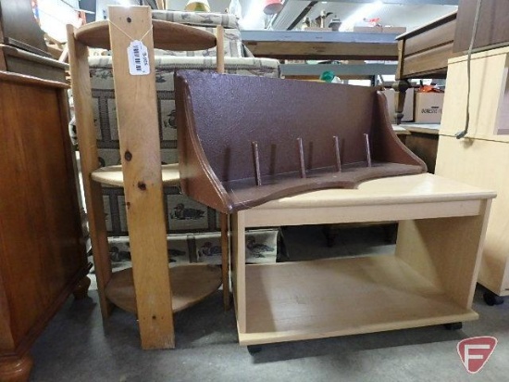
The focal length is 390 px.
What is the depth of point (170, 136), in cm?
139.9
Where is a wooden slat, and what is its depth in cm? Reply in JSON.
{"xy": [142, 176], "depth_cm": 97.7}
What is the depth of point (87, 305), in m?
1.300
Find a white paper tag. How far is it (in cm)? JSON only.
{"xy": [138, 58], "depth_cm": 91.0}
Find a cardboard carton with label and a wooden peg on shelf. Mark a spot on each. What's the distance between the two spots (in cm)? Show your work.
Cardboard carton with label: at (428, 107), depth ≈ 232.6 cm
Wooden peg on shelf: at (256, 162), depth ≈ 105.3 cm
Gap in the image plane ≈ 110.3 cm
Depth gap = 232.6 − 105.3 = 127.3 cm
Distance = √(gap in the image plane² + depth gap²) = √(110.3² + 127.3²) = 168.4 cm
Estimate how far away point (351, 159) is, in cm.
133.2
